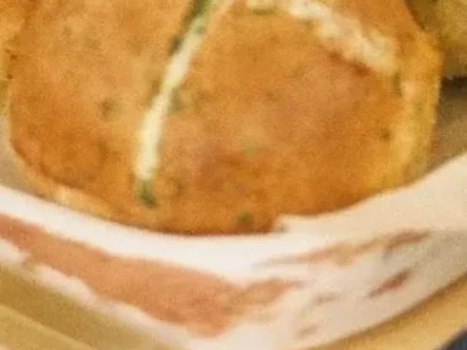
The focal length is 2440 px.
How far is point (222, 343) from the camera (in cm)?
56.5
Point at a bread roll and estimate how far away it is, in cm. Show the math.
Location: (221, 72)
Edge pixels: (10, 89), (436, 60)
Size in pixels = √((436 - 10)² + (89 - 60)²) = 427 px
True size ≈ 10.1 cm
Depth = focal length × true size / size in pixels = 2440 × 10.1 / 427 = 57.7 cm
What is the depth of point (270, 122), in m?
0.568
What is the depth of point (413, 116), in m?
0.594
